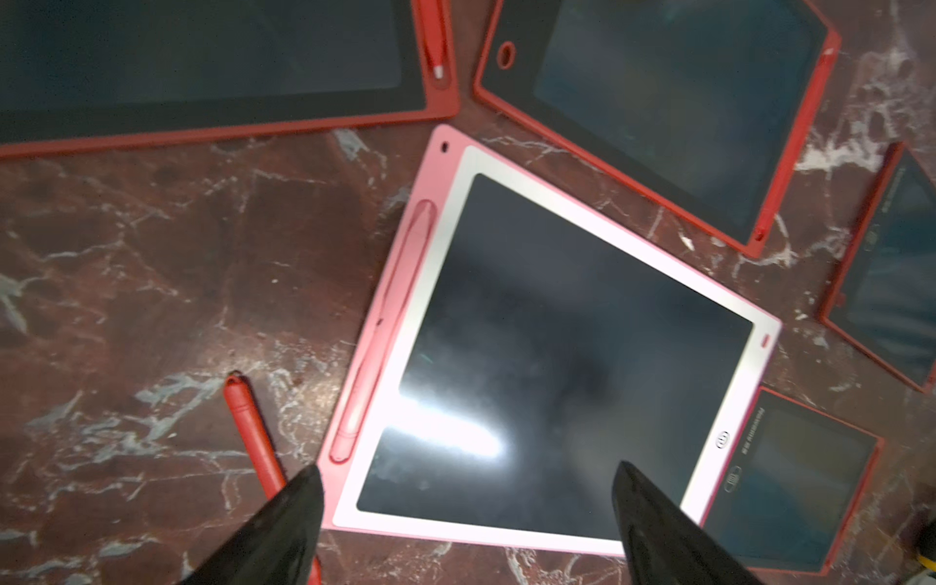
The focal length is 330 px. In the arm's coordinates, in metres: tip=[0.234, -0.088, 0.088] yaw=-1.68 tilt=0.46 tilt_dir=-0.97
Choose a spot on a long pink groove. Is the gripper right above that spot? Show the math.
Long pink groove: pixel (385, 334)
Going straight down, the gripper lands at: (415, 374)
Gap right in the picture ≈ -0.014 m
Gap up in the picture ≈ 0.022 m
Picture right, in the arm's axes = (cos(yaw), sin(yaw)) = (cos(-1.68), sin(-1.68)) = (-0.109, -0.994)
Picture up, in the arm's axes = (-sin(yaw), cos(yaw)) = (0.994, -0.109)
Move = gap right × picture right + gap up × picture up = -0.014 × (-0.109, -0.994) + 0.022 × (0.994, -0.109) = (0.023, 0.012) m
New position = tip + move = (0.234, -0.088) + (0.023, 0.012) = (0.257, -0.076) m
Length of the move = √(0.023² + 0.012²) = 0.026 m
Lined up (within 0.02 m)? 0.026 ≥ 0.02, so no
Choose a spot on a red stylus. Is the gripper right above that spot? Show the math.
Red stylus: pixel (253, 435)
Going straight down, the gripper lands at: (415, 374)
Gap right in the picture ≈ -0.072 m
Gap up in the picture ≈ -0.016 m
Picture right, in the arm's axes = (cos(yaw), sin(yaw)) = (cos(-1.68), sin(-1.68)) = (-0.109, -0.994)
Picture up, in the arm's axes = (-sin(yaw), cos(yaw)) = (0.994, -0.109)
Move = gap right × picture right + gap up × picture up = -0.072 × (-0.109, -0.994) + (-0.016) × (0.994, -0.109) = (-0.008, 0.073) m
New position = tip + move = (0.234, -0.088) + (-0.008, 0.073) = (0.226, -0.015) m
Length of the move = √((-0.008)² + 0.073²) = 0.073 m
Lined up (within 0.02 m)? 0.073 ≥ 0.02, so no
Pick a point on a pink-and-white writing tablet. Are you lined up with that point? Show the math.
Pink-and-white writing tablet: pixel (567, 324)
Going straight down, the gripper lands at: (415, 374)
Gap right in the picture ≈ 0.086 m
Gap up in the picture ≈ 0.017 m
Picture right, in the arm's axes = (cos(yaw), sin(yaw)) = (cos(-1.68), sin(-1.68)) = (-0.109, -0.994)
Picture up, in the arm's axes = (-sin(yaw), cos(yaw)) = (0.994, -0.109)
Move = gap right × picture right + gap up × picture up = 0.086 × (-0.109, -0.994) + 0.017 × (0.994, -0.109) = (0.008, -0.087) m
New position = tip + move = (0.234, -0.088) + (0.008, -0.087) = (0.242, -0.175) m
Length of the move = √(0.008² + (-0.087)²) = 0.087 m
Lined up (within 0.02 m)? 0.087 ≥ 0.02, so no
